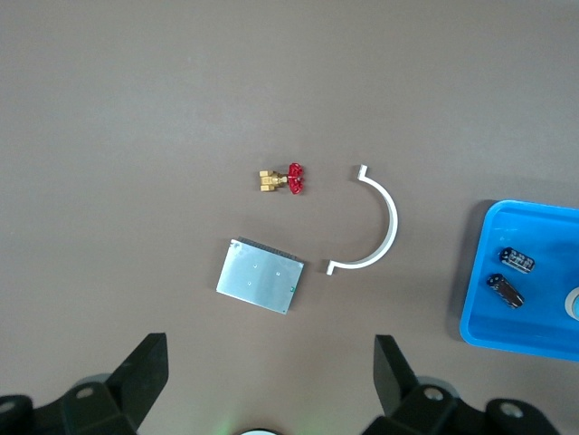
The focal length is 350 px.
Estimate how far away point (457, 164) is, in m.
0.602
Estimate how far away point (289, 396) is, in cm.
67.8
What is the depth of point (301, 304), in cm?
64.9
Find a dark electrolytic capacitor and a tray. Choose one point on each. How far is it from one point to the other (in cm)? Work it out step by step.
Dark electrolytic capacitor: pixel (498, 281), depth: about 60.5 cm
Tray: pixel (539, 230), depth: about 61.1 cm
Gap in the image plane: about 11.7 cm
Depth gap = 61.1 - 60.5 = 0.6 cm
Distance = sqrt(gap in the image plane^2 + depth gap^2) = sqrt(11.7^2 + 0.6^2) = 11.7 cm
